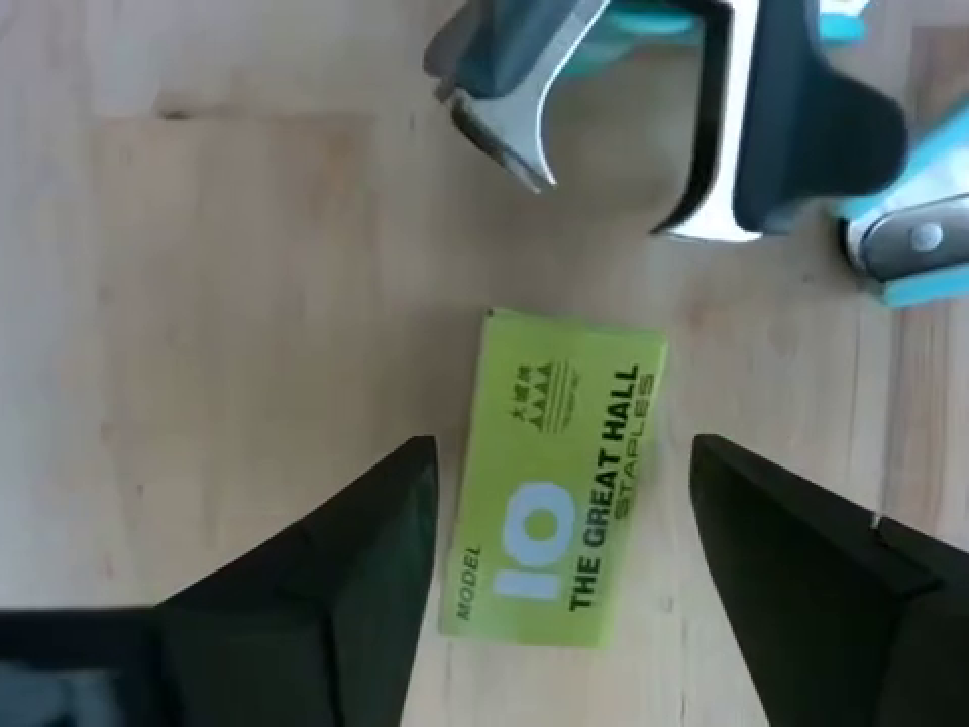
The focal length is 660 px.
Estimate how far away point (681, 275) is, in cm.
11.0
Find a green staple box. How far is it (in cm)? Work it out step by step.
Pixel: (552, 507)
Edges: (528, 643), (578, 324)
Apparent size = √((578 - 528)² + (643 - 324)²) = 323 px
True size ≈ 5.2 cm
Distance from the camera = focal length · true size / apparent size = 660 · 5.2 / 323 = 10.6 cm
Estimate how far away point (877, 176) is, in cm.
8.4
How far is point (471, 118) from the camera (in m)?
0.073
